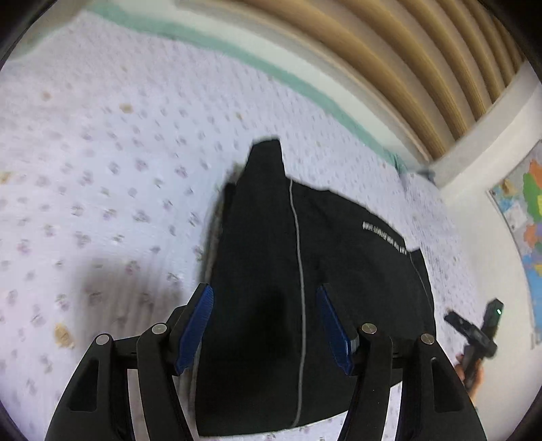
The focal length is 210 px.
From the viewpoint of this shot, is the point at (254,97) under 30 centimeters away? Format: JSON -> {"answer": false}
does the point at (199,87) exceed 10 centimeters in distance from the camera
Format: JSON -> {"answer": true}
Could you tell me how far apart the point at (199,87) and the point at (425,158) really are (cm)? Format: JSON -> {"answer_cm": 109.9}
